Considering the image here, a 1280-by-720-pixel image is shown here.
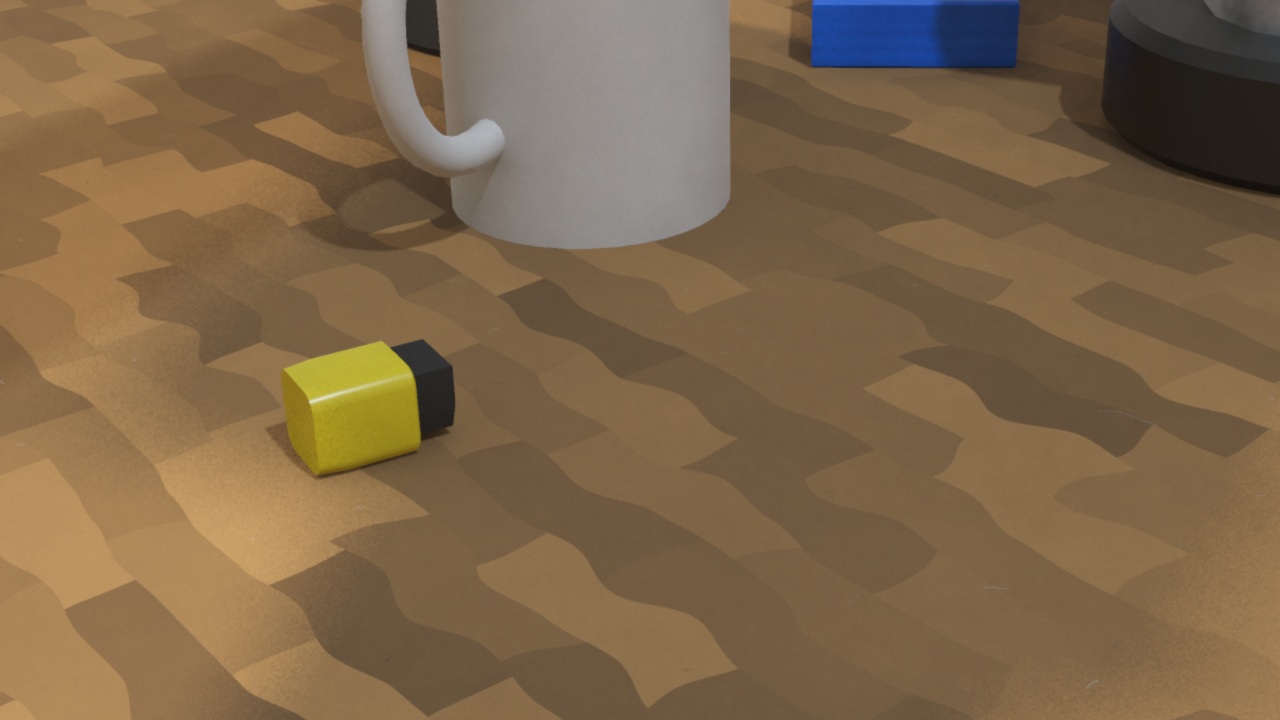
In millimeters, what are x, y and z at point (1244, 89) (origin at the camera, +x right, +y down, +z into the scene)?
(155, -69, 473)

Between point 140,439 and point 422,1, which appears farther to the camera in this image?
point 422,1

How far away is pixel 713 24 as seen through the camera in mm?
457

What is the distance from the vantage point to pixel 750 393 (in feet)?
1.285

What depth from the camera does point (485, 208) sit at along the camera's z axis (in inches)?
18.51

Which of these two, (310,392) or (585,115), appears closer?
(310,392)

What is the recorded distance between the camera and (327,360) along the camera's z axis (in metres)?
0.368

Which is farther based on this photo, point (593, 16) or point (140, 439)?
point (593, 16)

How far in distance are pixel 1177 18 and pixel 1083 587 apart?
237 millimetres

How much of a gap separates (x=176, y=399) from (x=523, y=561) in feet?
0.338

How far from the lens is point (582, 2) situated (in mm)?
435

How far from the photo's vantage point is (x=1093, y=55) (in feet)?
1.945

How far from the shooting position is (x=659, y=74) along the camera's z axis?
0.448 meters

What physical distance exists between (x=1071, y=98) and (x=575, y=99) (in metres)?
0.183

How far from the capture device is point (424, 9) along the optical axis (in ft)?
1.970

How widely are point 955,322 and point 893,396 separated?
40 mm

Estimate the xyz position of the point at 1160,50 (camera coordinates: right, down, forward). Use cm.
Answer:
(13.8, -8.2, 49.2)
